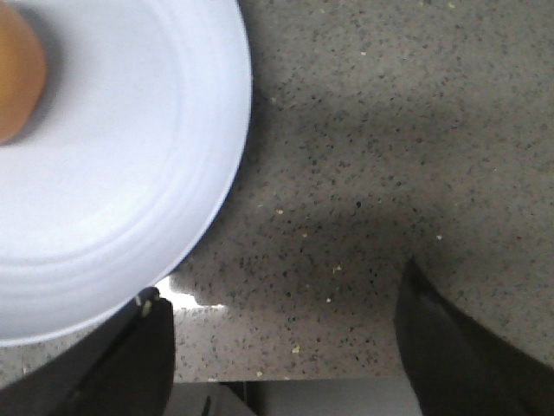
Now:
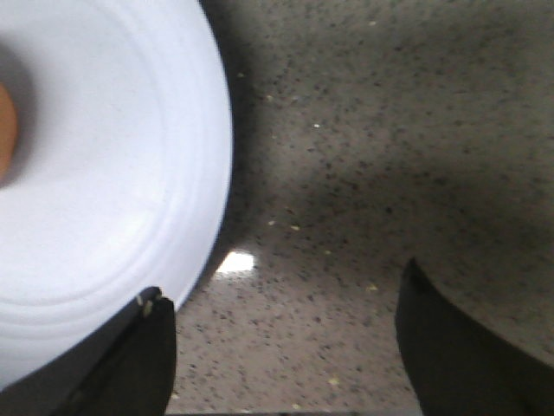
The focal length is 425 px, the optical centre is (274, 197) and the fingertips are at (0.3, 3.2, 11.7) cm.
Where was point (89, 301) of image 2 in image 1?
[75, 263]
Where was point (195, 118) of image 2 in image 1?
[211, 106]
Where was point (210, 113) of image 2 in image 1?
[229, 103]
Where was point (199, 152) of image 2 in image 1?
[211, 135]
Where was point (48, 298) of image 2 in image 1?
[35, 258]
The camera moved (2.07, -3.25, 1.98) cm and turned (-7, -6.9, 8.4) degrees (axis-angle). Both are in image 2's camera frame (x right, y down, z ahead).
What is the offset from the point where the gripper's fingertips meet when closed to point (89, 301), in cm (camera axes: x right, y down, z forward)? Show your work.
In image 1: (75, 263)
Lens distortion: small
With the camera's turn undone = (75, 263) rotated by (7, 6.9, -8.4) degrees = (144, 232)
Shift in y = 232 − 301 = -69 px
Pixels from centre = 232 − 197 = 35 px
Depth = (focal length × move down − pixels from centre × move ahead) / shift = (425 × (-3.25) − 35 × 1.98) / (-69) = (-1381.25 − 69.3) / (-69) = -1450.55 / (-69) = 21.0 cm
Right of the camera ≈ -9.0 cm
Down from the camera ≈ 5.0 cm
From the fingertips = (right, down, depth) − fingertips = (-9.0, 5.0, 21.0) − (0.3, 3.2, 11.7) = (-9.3, 1.8, 9.3) cm
Between the fingers? no
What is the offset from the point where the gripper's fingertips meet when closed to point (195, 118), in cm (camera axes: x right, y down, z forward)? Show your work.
In image 1: (211, 106)
Lens distortion: small
With the camera's turn undone = (211, 106) rotated by (7, 6.9, -8.4) degrees = (245, 58)
Shift in y = 58 − 118 = -60 px
Pixels from centre = 58 − 197 = -139 px
Depth = (focal length × move down − pixels from centre × move ahead) / shift = (425 × (-3.25) − (-139) × 1.98) / (-60) = (-1381.25 − (-275.22)) / (-60) = -1106.03 / (-60) = 18.4 cm
Right of the camera = (x − centre x) × depth / focal length = (195 − 274) × 18.4 / 425 = -3.4 cm
Down from the camera = (y − centre y) × depth / focal length = (118 − 197) × 18.4 / 425 = -3.4 cm
From the fingertips = (right, down, depth) − fingertips = (-3.4, -3.4, 18.4) − (0.3, 3.2, 11.7) = (-3.7, -6.6, 6.7) cm
Between the fingers? no
